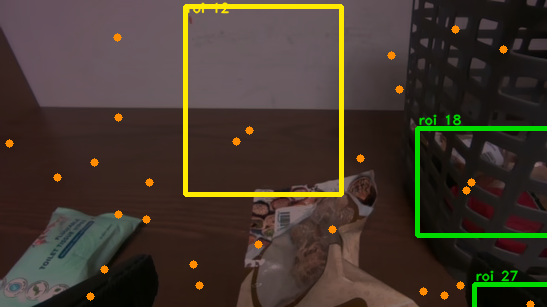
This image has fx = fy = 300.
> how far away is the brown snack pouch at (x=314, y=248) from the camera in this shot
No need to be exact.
The brown snack pouch at (x=314, y=248) appears at a camera distance of 26cm.
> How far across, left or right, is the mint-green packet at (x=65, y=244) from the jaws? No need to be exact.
With respect to the gripper tips, the lateral displacement of the mint-green packet at (x=65, y=244) is 21cm left.
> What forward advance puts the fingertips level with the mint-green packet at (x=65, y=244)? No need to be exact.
In the pointing direction, the distance still to close between the jaws and the mint-green packet at (x=65, y=244) is 13cm.
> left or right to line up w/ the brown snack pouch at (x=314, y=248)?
Relative to my fingers, the brown snack pouch at (x=314, y=248) is on my right.
